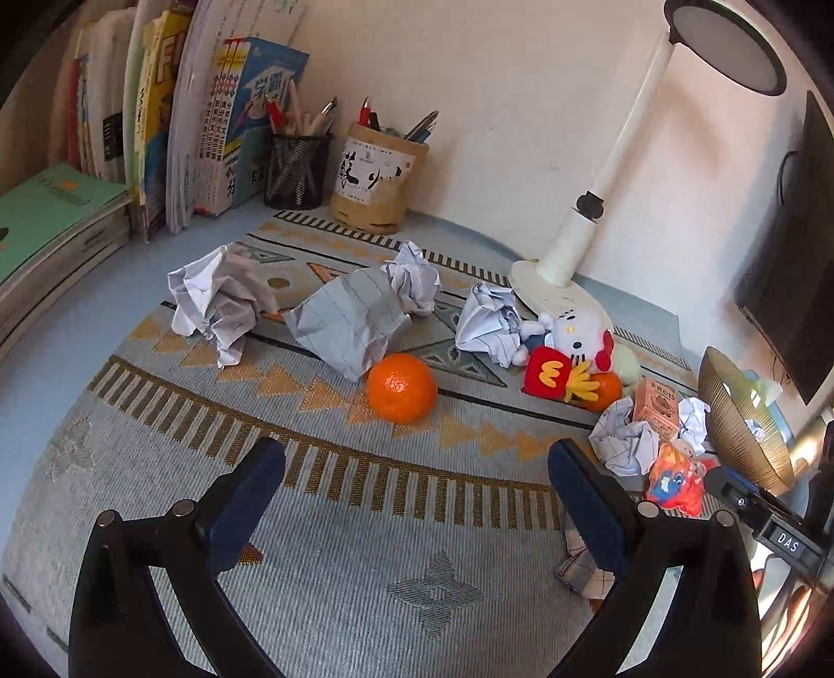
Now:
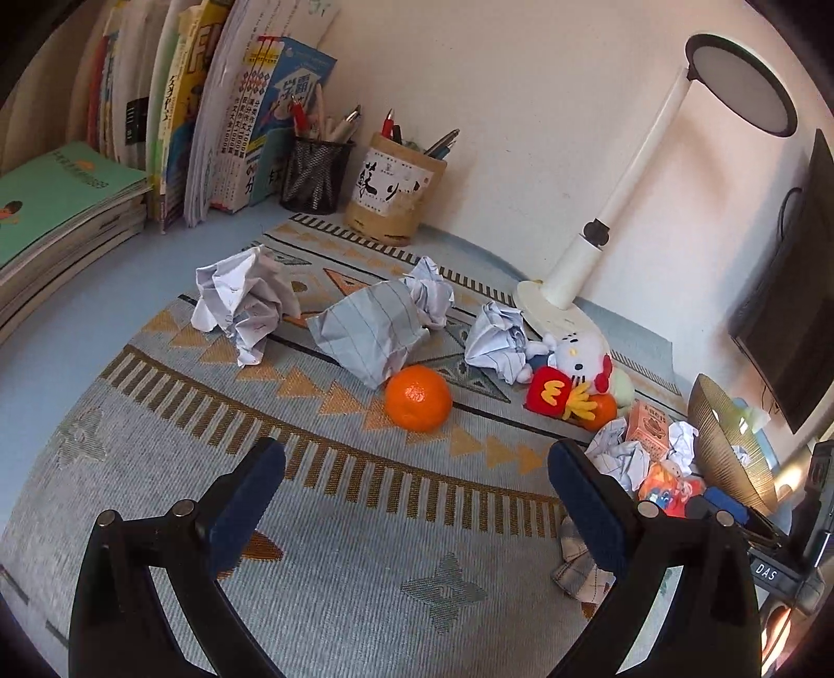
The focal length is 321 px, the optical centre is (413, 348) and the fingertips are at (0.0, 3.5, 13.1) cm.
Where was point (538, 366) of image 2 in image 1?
[534, 346]
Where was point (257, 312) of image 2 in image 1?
[229, 311]
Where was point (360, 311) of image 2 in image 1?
[335, 301]
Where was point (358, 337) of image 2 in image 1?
[335, 328]
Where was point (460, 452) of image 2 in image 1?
[451, 443]
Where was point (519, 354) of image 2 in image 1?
[513, 336]
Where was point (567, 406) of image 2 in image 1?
[568, 387]
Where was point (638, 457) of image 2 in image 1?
[647, 438]
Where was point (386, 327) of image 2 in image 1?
[363, 315]
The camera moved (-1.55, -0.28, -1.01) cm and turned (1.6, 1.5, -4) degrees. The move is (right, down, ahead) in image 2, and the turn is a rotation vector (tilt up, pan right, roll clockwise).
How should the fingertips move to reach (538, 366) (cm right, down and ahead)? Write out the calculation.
Same point in image 1: (534, 346)
Lens distortion: too large to triangulate
Estimated depth ≈ 25.1 cm
Right of the camera ≈ 10.4 cm
Down from the camera ≈ 1.5 cm
From the fingertips = (right, down, depth) − fingertips = (10.4, 1.5, 25.1) − (0.0, 3.5, 13.1) = (10.4, -2.0, 12.0) cm
Between the fingers? no
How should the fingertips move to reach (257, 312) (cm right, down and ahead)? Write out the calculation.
Same point in image 1: (229, 311)
Lens distortion: too large to triangulate
Estimated depth ≈ 16.1 cm
Right of the camera ≈ -8.6 cm
Down from the camera ≈ -2.0 cm
From the fingertips = (right, down, depth) − fingertips = (-8.6, -2.0, 16.1) − (0.0, 3.5, 13.1) = (-8.6, -5.5, 3.0) cm
Between the fingers? no
